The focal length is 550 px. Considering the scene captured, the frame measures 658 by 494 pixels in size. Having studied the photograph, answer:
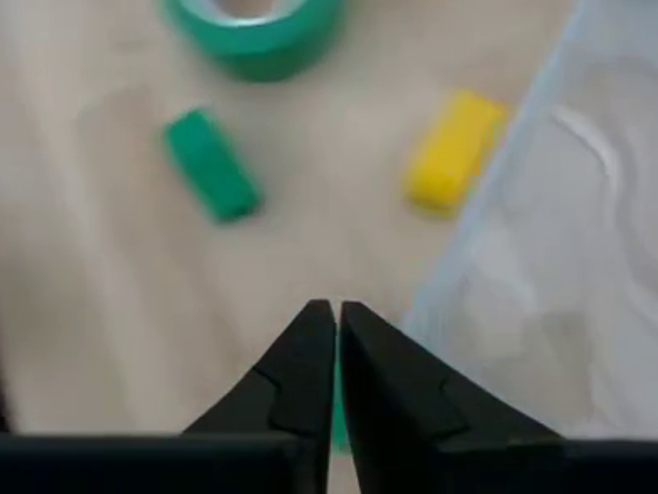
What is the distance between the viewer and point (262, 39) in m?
0.17

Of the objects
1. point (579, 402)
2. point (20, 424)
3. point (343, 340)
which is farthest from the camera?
point (20, 424)

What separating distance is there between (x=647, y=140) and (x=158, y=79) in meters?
0.17

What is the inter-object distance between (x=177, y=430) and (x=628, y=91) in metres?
0.19

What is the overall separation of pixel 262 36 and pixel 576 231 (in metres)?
0.12

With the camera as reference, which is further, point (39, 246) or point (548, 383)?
point (39, 246)

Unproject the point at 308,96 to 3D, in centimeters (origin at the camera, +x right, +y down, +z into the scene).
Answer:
(-0.8, -5.3, 19.1)

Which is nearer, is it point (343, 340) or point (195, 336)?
point (343, 340)

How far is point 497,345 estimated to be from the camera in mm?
176

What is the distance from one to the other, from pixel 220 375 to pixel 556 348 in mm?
109

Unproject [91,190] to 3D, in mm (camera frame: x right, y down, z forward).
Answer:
(-89, -21, 198)

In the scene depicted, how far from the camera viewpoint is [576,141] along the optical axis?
17.9cm

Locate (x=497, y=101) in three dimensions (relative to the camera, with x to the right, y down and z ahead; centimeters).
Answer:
(5.5, -4.8, 18.3)

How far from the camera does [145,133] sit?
197 mm

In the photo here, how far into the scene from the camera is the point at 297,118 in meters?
0.19

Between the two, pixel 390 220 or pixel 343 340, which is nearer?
pixel 343 340

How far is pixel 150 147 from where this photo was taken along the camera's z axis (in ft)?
0.64

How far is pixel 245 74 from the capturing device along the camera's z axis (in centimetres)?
18.4

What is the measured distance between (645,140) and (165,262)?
0.536 ft

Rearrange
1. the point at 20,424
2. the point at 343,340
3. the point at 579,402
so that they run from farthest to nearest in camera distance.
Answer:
the point at 20,424
the point at 579,402
the point at 343,340

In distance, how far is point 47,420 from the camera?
0.631ft

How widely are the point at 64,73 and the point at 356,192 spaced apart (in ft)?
0.41

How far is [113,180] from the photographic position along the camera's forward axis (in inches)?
7.75
